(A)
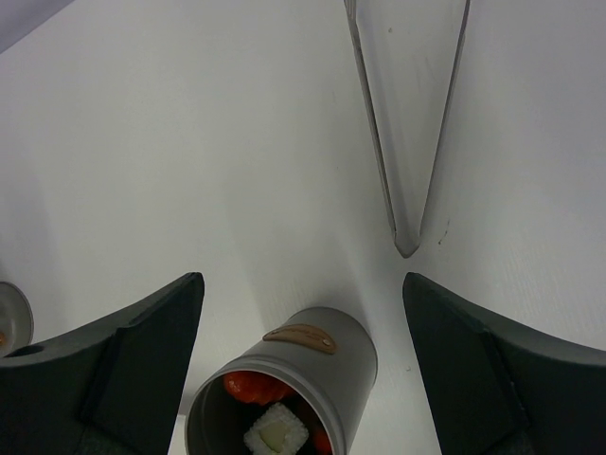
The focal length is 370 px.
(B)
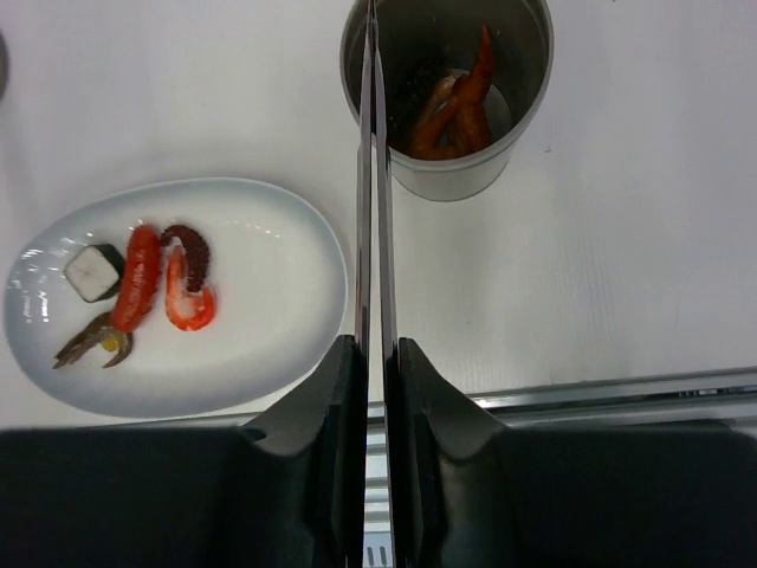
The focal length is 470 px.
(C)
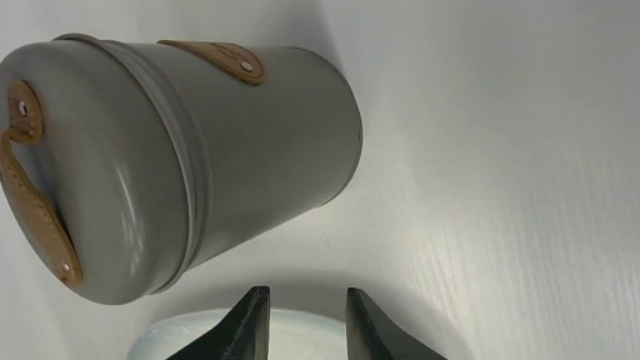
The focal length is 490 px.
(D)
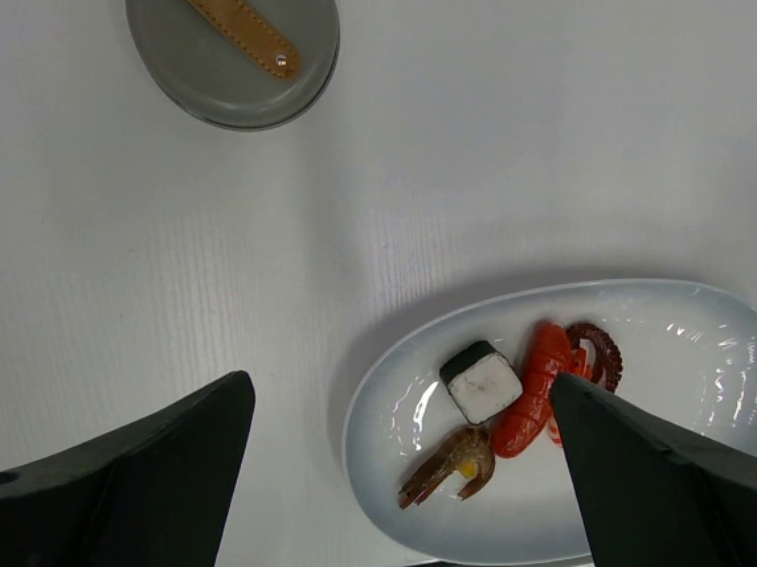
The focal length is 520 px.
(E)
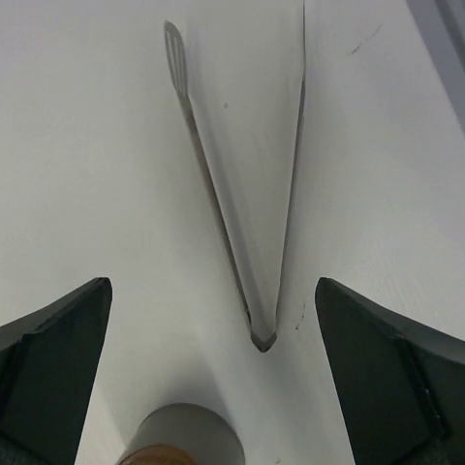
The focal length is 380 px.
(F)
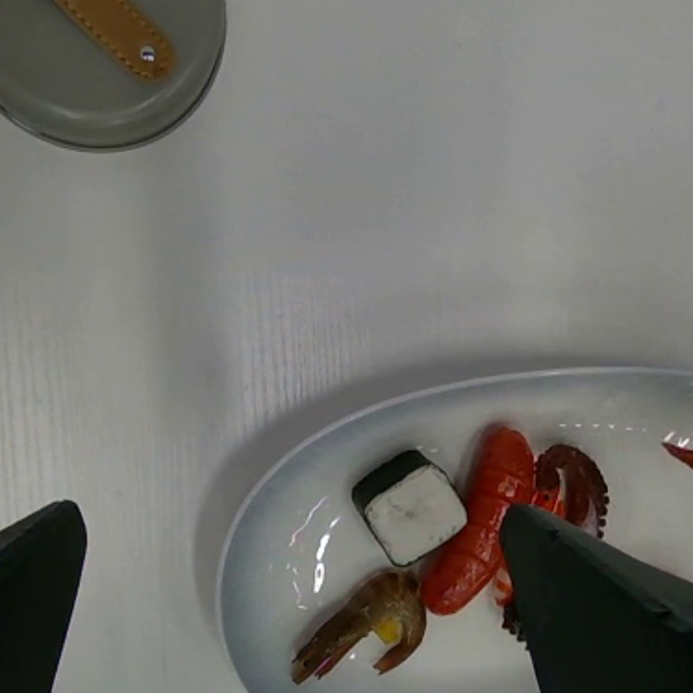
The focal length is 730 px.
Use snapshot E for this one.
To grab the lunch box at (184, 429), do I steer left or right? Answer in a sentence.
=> The side of the gripper that the lunch box at (184, 429) is on is the left.
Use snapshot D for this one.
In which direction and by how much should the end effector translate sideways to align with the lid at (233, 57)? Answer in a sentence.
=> In the left-right direction, the lid at (233, 57) is displaced from the claw by 9.3 cm left.
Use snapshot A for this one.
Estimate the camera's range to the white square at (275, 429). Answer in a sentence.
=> Measured from the camera, the white square at (275, 429) is 27.2 cm away.
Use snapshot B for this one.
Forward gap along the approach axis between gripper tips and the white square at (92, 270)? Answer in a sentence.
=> Projected onto the approach axis, the distance from the fingertips to the white square at (92, 270) comes to 18.5 cm.
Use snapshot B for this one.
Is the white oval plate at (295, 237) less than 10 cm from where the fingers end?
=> No
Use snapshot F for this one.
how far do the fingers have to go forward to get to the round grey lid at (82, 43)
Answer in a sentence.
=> Depth-wise, along the approach, the round grey lid at (82, 43) lies in front of the fingers by 20.6 cm.
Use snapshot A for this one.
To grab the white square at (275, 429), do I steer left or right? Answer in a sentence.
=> Aligning the TCP with the white square at (275, 429) requires a shift to the left.
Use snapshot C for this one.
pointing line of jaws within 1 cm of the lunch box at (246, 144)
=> No
